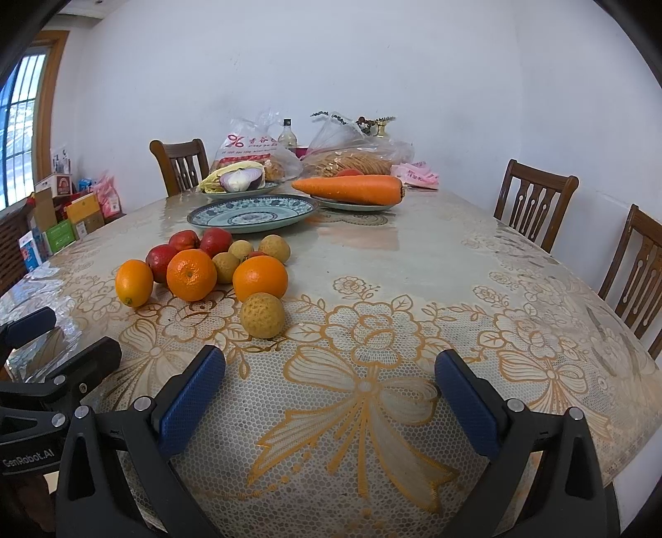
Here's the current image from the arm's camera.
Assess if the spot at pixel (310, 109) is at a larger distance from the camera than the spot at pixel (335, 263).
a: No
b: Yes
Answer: b: Yes
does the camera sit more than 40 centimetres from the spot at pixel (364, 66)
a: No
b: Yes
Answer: b: Yes
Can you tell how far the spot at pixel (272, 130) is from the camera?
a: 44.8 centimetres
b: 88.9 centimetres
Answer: b: 88.9 centimetres
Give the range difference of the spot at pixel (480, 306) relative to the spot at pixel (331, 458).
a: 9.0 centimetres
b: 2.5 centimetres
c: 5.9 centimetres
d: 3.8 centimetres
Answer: a: 9.0 centimetres
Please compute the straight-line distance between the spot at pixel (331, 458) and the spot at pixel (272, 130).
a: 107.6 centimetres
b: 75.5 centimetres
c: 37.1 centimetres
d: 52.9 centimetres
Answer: a: 107.6 centimetres
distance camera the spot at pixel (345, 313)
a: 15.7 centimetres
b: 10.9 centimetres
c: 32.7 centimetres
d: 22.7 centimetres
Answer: a: 15.7 centimetres
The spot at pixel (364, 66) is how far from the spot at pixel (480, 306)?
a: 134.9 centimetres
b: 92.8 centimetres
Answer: a: 134.9 centimetres
